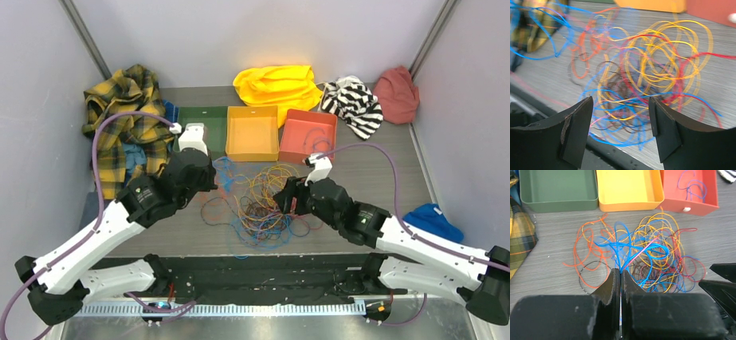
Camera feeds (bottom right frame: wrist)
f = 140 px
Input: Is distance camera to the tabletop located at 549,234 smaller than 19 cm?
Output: no
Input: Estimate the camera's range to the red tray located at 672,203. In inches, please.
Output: 16.1 in
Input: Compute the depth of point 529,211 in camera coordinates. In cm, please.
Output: 37.3 cm
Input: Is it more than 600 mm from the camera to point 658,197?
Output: no
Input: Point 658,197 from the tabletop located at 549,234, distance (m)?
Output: 0.331 m
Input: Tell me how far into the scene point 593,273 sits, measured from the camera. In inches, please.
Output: 15.2 in
